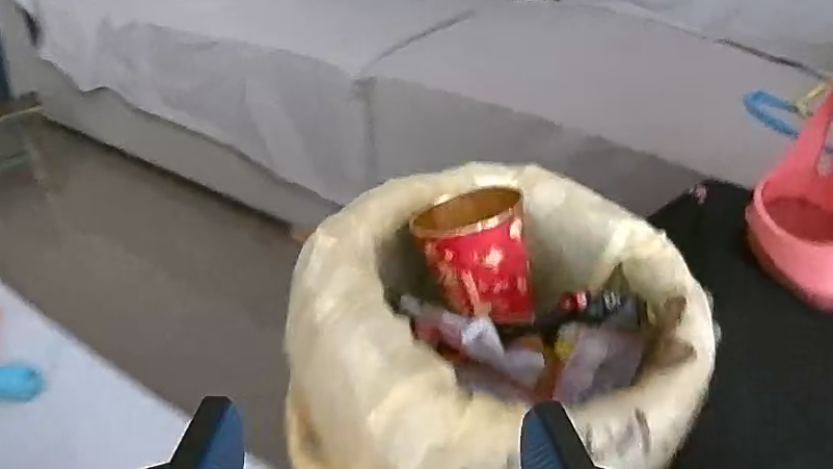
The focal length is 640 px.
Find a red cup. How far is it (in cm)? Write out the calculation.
Position in the image: (471, 238)
Edge pixels: (428, 263), (527, 251)
Size in the image = √((527 − 428)² + (263 − 251)²) = 100 px
Actual size ≈ 6.2 cm
Depth = focal length × actual size ÷ size in the image = 640 × 6.2 ÷ 100 = 39.7 cm
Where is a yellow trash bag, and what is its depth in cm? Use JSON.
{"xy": [407, 459], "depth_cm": 27.1}
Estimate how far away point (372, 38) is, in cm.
102.4
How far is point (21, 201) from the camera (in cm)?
134.2
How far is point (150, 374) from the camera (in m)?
0.973
